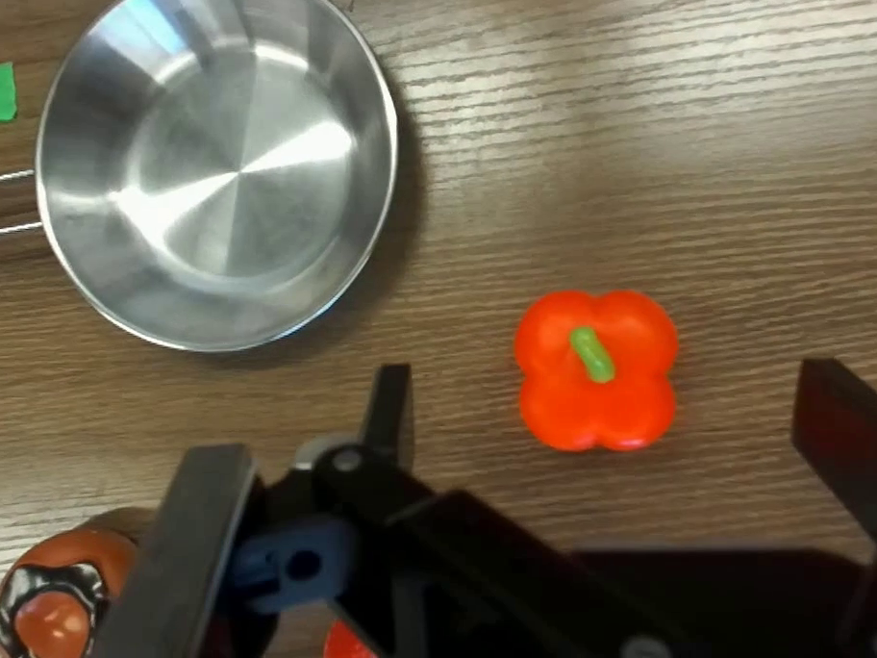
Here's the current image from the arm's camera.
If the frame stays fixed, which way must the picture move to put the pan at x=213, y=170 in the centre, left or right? right
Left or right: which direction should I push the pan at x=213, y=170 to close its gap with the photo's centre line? right
